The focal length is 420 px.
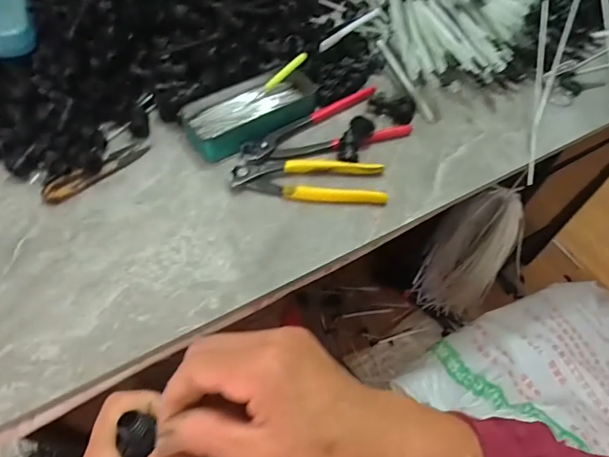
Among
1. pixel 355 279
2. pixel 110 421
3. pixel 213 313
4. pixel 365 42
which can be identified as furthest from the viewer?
pixel 355 279

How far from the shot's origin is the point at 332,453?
20.3 cm

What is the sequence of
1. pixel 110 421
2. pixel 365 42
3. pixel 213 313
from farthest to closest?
pixel 365 42, pixel 213 313, pixel 110 421

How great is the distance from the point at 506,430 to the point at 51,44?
59.6 cm

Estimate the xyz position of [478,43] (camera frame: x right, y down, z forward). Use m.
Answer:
(0.223, -0.238, 0.545)

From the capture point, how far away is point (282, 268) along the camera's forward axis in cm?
40.1

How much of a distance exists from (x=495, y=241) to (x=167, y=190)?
0.691 meters

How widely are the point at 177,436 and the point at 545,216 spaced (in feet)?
5.075

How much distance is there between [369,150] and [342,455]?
0.362 meters

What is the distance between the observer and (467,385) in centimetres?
73.1

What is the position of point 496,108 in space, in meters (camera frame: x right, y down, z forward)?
(0.249, -0.156, 0.552)

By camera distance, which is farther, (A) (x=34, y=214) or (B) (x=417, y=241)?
(B) (x=417, y=241)

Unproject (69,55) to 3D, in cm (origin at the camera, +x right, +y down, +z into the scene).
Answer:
(-27.3, -20.1, 49.5)

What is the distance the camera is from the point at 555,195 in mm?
1425

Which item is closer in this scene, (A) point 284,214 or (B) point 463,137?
(A) point 284,214

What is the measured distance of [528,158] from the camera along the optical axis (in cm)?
49.0

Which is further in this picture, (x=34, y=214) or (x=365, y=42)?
(x=365, y=42)

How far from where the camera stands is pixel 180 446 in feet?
0.706

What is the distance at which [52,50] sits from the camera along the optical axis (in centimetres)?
50.0

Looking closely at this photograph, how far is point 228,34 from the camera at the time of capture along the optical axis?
538mm

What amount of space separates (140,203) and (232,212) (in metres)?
0.097

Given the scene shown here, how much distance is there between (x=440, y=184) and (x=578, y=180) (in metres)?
1.108

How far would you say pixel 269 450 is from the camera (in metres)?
0.203
